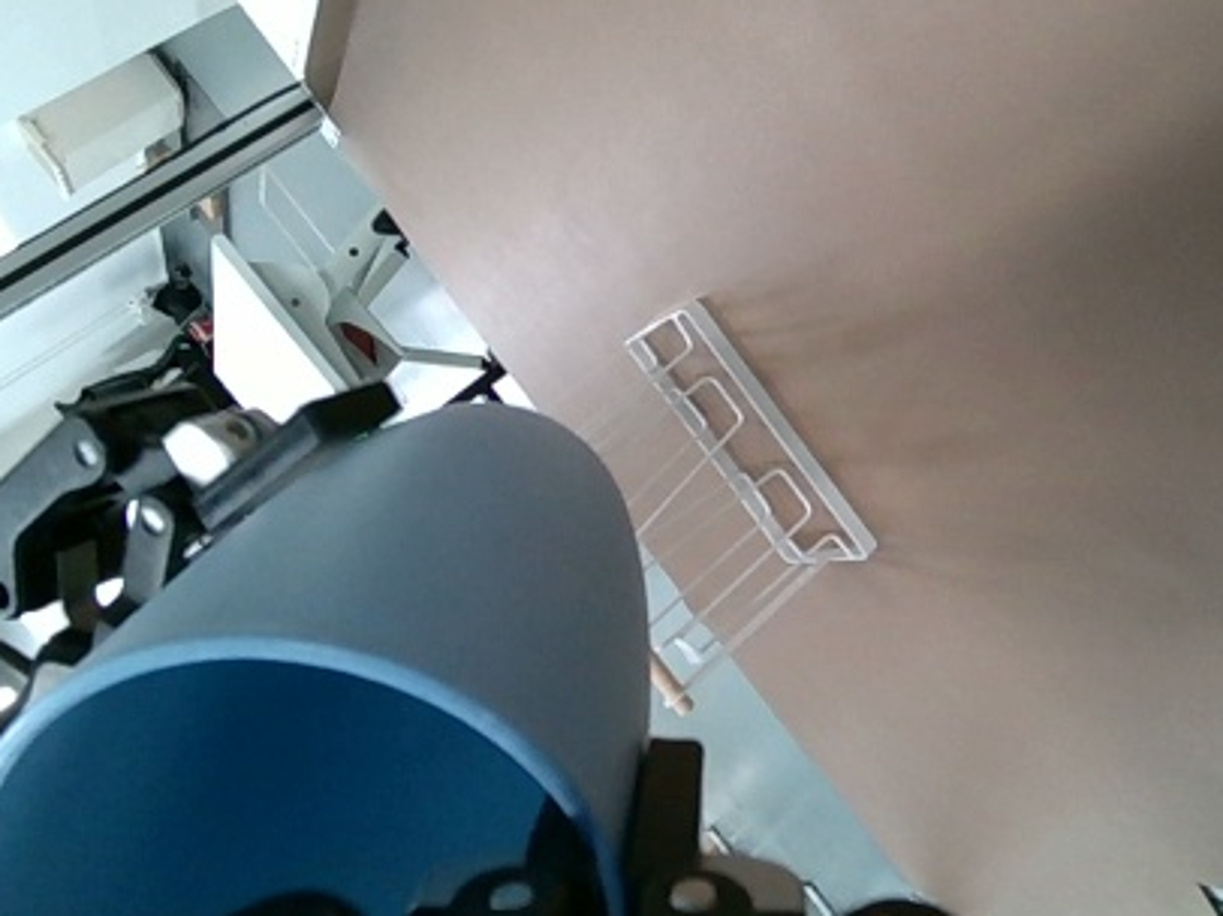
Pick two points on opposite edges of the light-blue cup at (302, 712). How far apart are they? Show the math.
Real size ≈ 7.1 cm
Endpoints: (32, 705), (646, 721)
Apparent size = √((646 - 32)² + (721 - 705)²) = 614 px
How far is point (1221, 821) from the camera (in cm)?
73.7
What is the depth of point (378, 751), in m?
0.203
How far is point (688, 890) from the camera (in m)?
0.118
